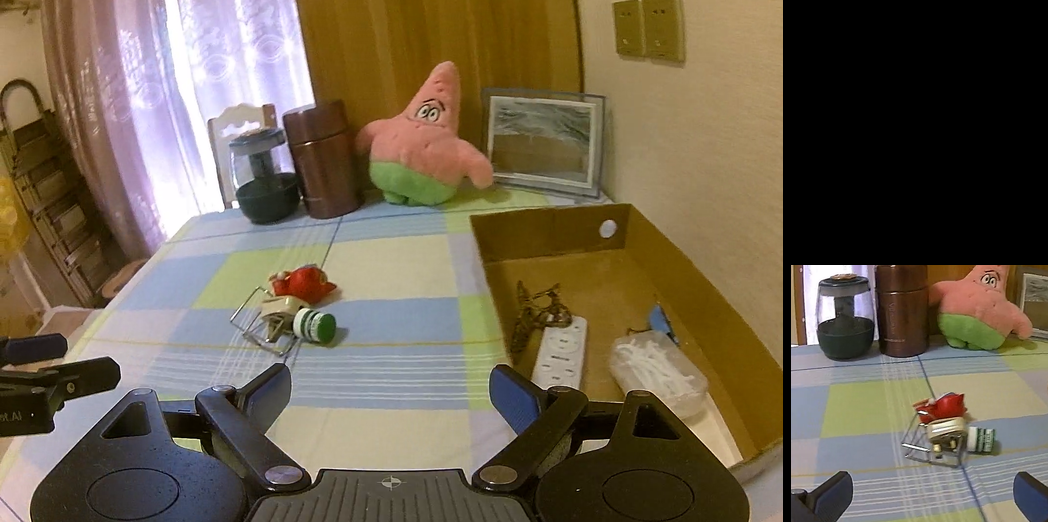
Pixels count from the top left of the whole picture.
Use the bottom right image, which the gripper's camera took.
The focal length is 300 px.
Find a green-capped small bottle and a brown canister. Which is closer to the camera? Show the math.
Green-capped small bottle: pixel (982, 441), depth ~ 35.9 cm
Brown canister: pixel (902, 308), depth ~ 56.2 cm
Compare the depths: 35.9 < 56.2
Closer to the camera: green-capped small bottle
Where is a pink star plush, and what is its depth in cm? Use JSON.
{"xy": [980, 302], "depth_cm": 56.9}
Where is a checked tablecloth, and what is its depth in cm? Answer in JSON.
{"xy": [862, 410], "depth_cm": 45.0}
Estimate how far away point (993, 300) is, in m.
0.576
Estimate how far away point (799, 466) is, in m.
0.341
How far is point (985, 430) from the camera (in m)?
0.367
